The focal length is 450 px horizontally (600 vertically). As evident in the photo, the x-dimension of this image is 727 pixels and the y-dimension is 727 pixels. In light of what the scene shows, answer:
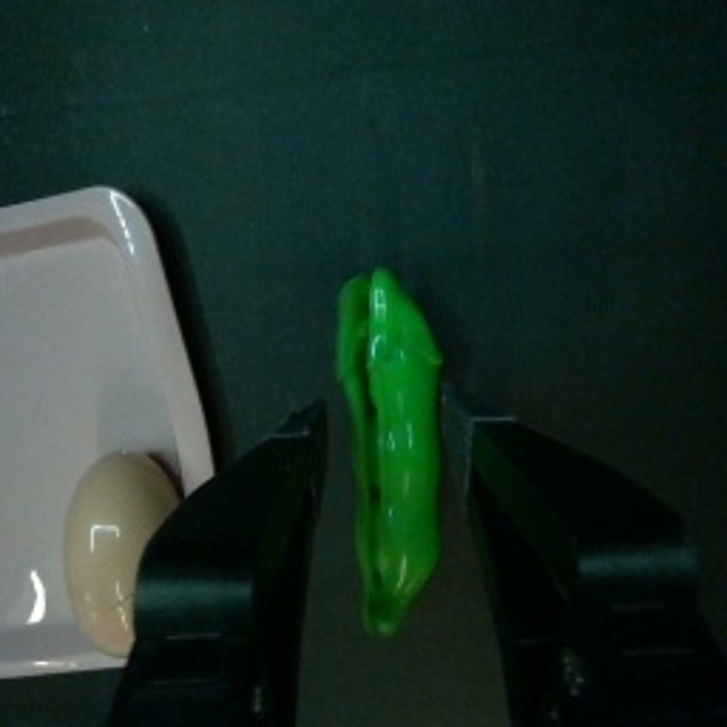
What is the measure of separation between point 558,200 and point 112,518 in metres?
0.17

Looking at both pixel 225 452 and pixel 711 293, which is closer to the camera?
pixel 711 293

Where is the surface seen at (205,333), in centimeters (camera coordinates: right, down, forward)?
(-6.2, -0.9, 17.5)

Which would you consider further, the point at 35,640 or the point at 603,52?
the point at 35,640

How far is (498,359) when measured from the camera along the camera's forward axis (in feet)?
0.52

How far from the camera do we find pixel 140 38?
15.7 cm

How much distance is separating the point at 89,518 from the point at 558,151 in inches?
7.28

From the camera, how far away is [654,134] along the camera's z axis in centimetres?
13.7

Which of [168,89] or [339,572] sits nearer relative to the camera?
[168,89]

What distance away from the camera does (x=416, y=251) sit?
15.6 cm

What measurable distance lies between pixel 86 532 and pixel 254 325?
0.264 ft

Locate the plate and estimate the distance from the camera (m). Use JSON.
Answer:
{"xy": [86, 398], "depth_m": 0.185}

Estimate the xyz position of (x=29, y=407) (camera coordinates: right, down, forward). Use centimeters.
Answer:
(-14.3, 1.4, 19.0)

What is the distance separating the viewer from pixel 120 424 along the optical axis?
0.606 ft

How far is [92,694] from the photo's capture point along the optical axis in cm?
22.8

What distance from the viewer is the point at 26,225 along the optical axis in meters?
0.17

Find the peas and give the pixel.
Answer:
[393,484]

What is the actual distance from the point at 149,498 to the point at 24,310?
0.270 feet

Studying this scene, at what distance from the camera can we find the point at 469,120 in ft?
0.48
